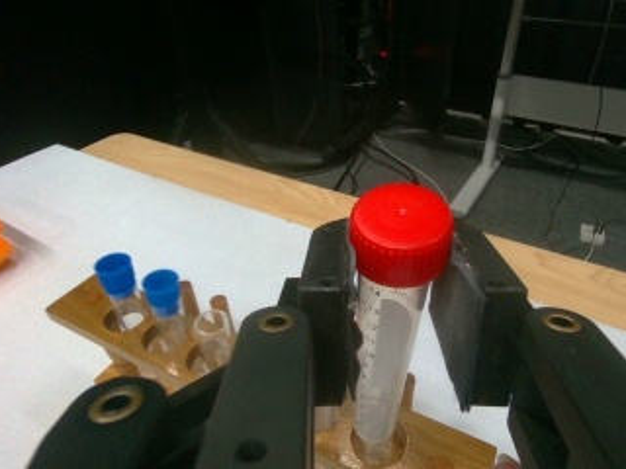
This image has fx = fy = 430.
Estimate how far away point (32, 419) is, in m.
0.274
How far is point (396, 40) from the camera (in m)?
1.984
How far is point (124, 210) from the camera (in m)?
0.462
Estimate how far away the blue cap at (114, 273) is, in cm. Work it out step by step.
True size ≈ 2.1 cm
Edges: (114, 253), (114, 296)
Size in pixels = 296 − 253 = 43 px
Depth = focal length × true size ÷ size in pixels = 430 × 2.1 ÷ 43 = 21.0 cm
